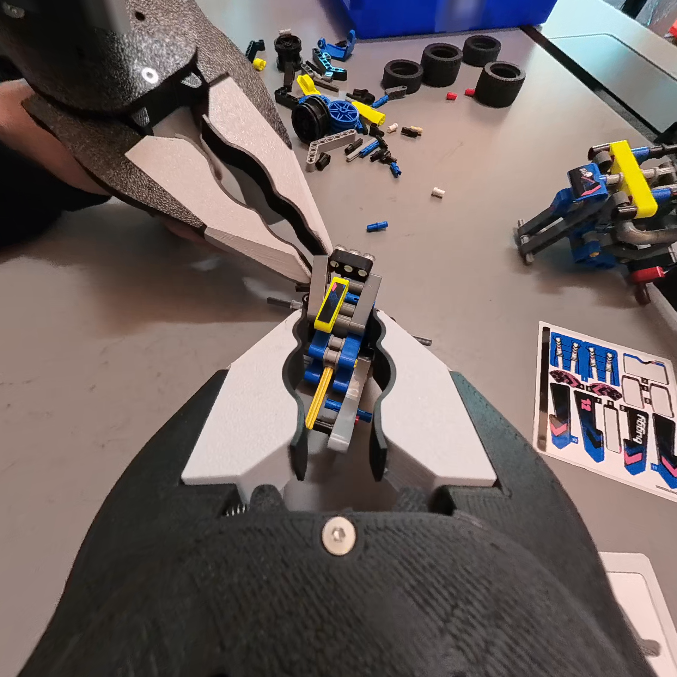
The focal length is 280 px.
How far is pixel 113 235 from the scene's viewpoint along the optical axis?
0.704 ft

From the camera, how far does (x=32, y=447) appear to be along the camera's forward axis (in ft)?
0.490

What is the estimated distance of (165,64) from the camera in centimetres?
12.2

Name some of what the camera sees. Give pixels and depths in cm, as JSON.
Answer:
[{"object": "table", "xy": [110, 366], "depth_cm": 16.9}, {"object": "blue-and-grey model", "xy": [335, 360], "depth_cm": 14.0}]

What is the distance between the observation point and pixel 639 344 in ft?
0.598

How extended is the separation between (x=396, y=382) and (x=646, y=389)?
186 mm

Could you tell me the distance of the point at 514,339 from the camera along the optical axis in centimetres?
18.3

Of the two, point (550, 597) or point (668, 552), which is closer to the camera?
point (550, 597)

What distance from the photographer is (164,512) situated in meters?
0.056

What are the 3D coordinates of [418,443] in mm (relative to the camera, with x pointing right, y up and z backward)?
(20, -26, -70)

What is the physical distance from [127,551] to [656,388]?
0.842ft

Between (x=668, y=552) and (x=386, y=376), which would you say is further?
(x=668, y=552)

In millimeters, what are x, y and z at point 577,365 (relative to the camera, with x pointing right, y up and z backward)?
(147, -16, -176)

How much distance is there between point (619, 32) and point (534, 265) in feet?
1.539

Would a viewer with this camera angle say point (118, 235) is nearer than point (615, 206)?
No

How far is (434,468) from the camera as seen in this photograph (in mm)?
65

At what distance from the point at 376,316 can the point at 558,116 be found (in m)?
0.351

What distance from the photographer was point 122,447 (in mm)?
150
